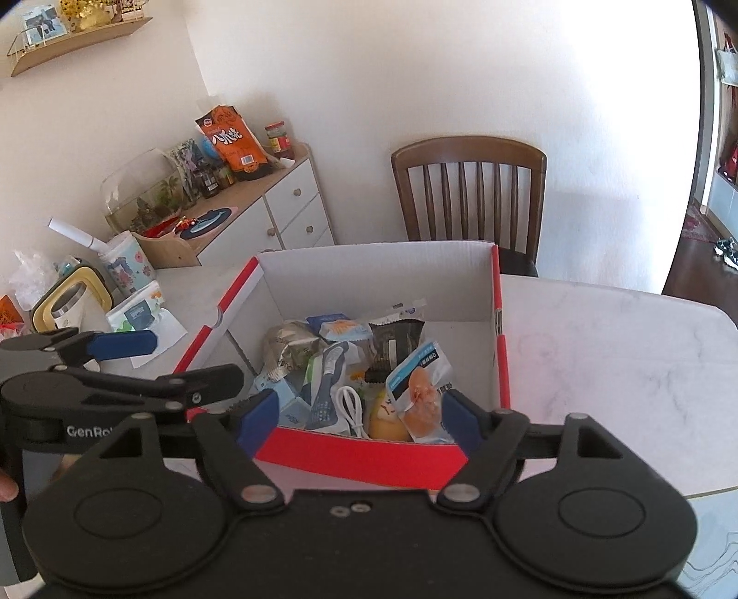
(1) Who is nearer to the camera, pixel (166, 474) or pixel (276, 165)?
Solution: pixel (166, 474)
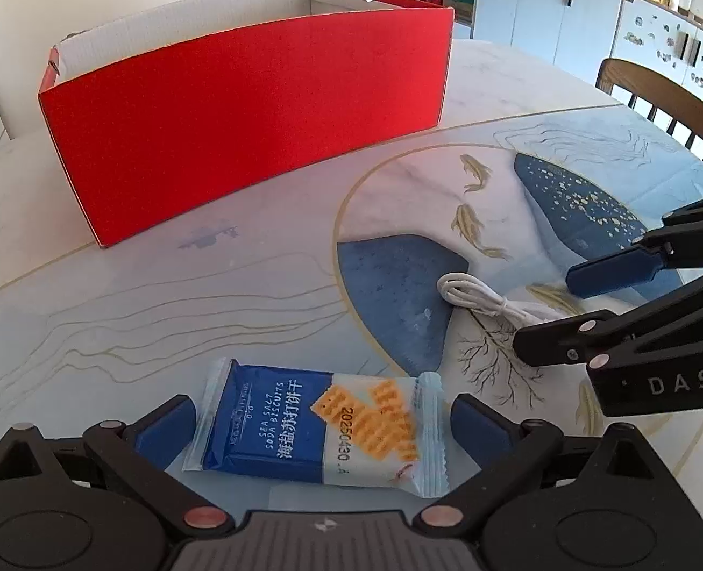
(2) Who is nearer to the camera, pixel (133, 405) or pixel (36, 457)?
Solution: pixel (36, 457)
